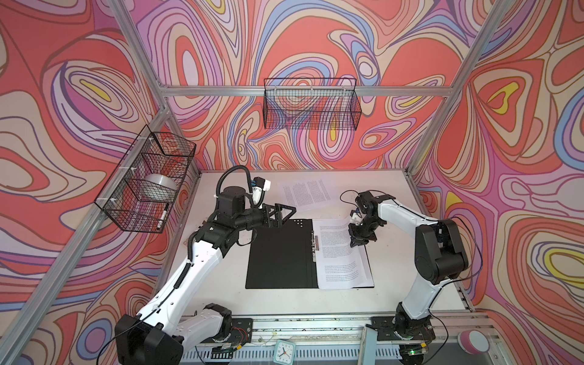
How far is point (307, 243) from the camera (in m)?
0.956
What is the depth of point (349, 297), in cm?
82.5
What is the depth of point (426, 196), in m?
1.142
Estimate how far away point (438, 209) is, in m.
1.045
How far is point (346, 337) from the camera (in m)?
0.741
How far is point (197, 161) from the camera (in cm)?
121.4
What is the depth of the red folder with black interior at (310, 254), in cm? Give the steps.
Edges: (310, 219), (310, 288)
Physical span ≈ 30.2 cm
Span in the image = 288 - 219 = 69 px
Focal length ≈ 220 px
Depth = focal length × physical span / span in the image = 220 × 30.2 / 69 = 96.3 cm
